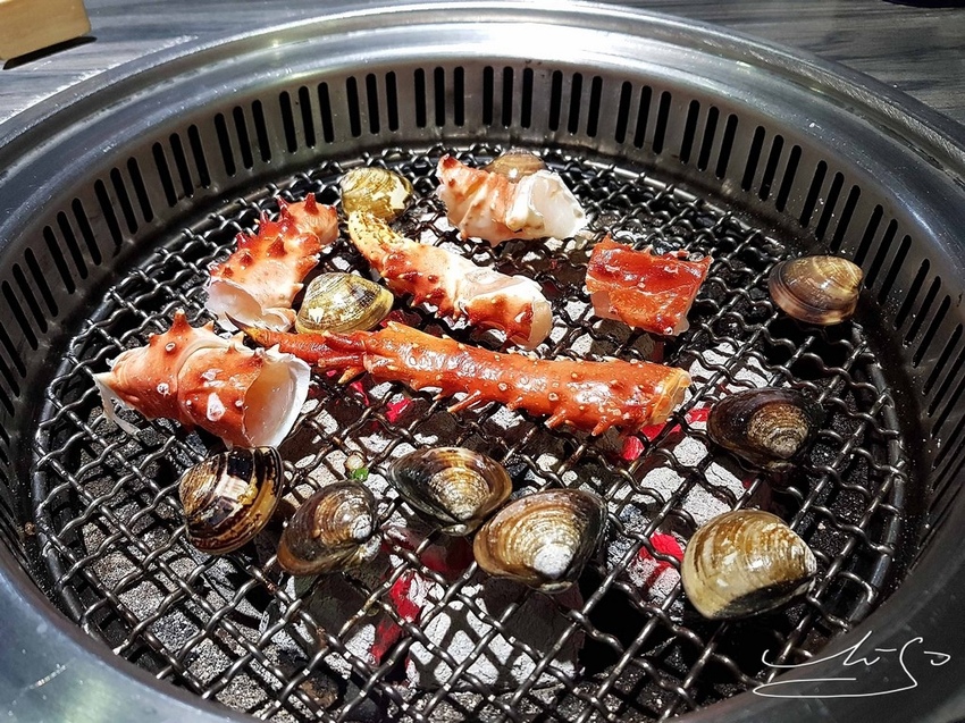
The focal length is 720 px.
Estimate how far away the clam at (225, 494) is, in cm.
22.0
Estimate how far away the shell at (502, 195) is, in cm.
32.6
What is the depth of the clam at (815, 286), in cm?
29.7
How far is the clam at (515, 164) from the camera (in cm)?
35.4
